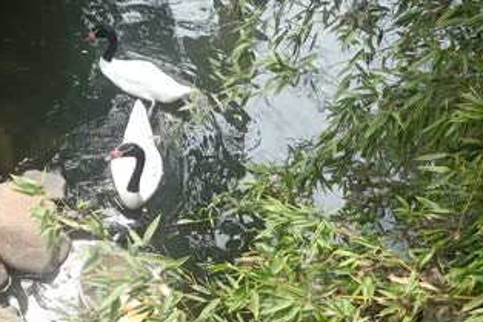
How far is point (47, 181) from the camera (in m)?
4.961
